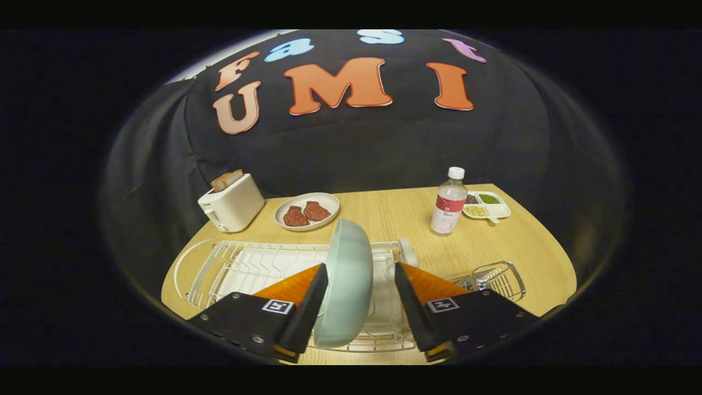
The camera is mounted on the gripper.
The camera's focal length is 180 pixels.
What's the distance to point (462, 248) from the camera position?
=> ~31.2 cm
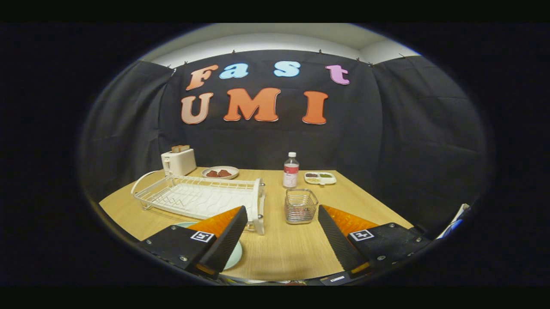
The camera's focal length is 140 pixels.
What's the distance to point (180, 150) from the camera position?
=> ~61.6 cm
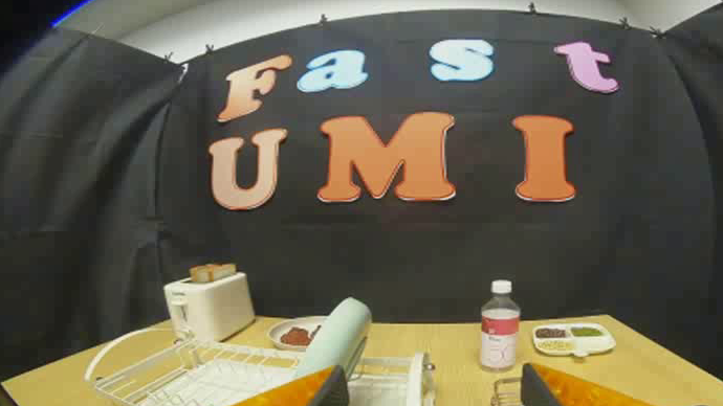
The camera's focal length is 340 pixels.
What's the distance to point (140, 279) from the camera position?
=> ~91.0 cm
